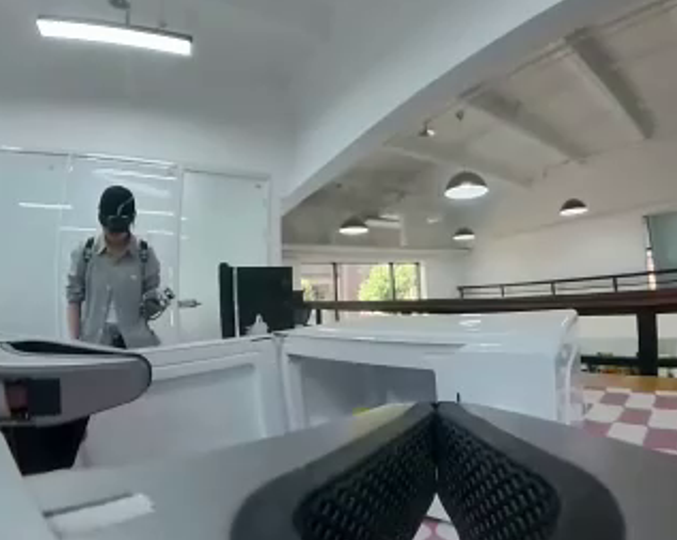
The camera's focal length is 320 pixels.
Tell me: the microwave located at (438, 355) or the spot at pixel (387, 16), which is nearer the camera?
In this photo, of the microwave located at (438, 355) and the spot at pixel (387, 16), the one closer to the camera is the microwave located at (438, 355).

